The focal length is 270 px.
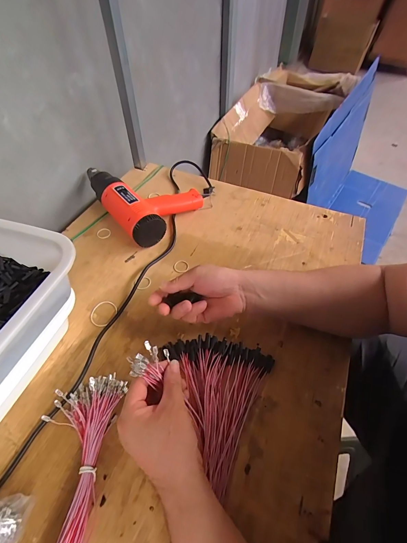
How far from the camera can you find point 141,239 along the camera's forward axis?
535mm

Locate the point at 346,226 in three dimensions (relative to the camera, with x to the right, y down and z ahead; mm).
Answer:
(317, -101, 605)

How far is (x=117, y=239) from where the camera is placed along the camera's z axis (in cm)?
58.4

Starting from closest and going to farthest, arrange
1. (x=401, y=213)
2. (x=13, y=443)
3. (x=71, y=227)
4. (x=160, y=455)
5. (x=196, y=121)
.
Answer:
(x=160, y=455), (x=13, y=443), (x=71, y=227), (x=196, y=121), (x=401, y=213)

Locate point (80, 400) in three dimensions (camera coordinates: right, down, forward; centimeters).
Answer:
(-17.0, 17.8, 37.6)

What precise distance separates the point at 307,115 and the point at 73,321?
5.935ft

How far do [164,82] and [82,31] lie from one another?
37.9 cm

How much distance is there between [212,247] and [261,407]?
12.26 inches

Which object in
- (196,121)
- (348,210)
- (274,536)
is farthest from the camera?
(348,210)

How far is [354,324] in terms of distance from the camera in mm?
419

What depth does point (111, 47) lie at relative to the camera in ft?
1.86

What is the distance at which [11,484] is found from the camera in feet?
1.08

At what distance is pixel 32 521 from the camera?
30.7cm

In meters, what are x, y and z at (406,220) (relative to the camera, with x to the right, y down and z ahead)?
(1.209, -0.301, 1.624)

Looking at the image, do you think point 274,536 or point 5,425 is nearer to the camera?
point 274,536

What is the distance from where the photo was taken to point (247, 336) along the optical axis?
17.59 inches

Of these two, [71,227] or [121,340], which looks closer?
[121,340]

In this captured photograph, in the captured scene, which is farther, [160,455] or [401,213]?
[401,213]

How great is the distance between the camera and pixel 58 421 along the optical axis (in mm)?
359

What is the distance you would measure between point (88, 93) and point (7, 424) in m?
0.69

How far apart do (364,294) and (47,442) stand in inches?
19.03

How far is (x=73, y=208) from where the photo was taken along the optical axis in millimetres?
682

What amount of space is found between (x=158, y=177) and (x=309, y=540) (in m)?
0.73
